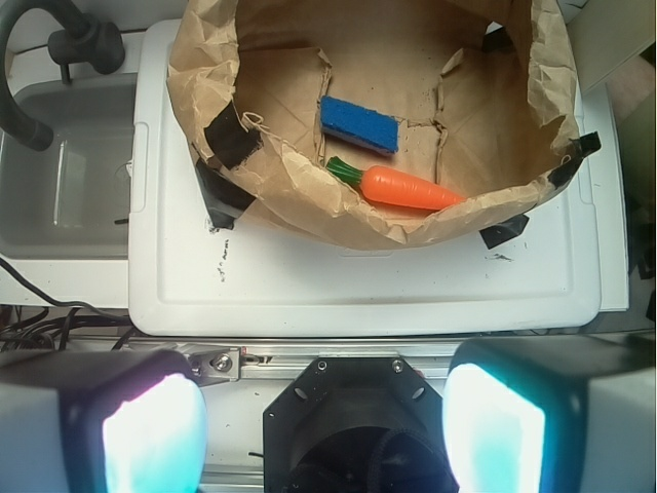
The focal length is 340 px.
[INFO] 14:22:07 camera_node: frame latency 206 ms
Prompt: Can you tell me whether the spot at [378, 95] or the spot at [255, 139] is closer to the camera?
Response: the spot at [255, 139]

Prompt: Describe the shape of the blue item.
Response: It is a rectangular block.

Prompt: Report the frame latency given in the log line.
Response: The frame latency is 206 ms.

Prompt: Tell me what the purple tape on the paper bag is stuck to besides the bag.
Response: The tape on the bag is black, not purple, and some of it is stuck to the white surface underneath.

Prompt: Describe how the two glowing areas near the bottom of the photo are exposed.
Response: They are overexposed, washing out to bright white and cyan with a hint of purple.

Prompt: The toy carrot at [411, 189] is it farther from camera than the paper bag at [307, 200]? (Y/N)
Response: Y

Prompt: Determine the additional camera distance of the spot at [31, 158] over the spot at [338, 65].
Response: 49 millimetres

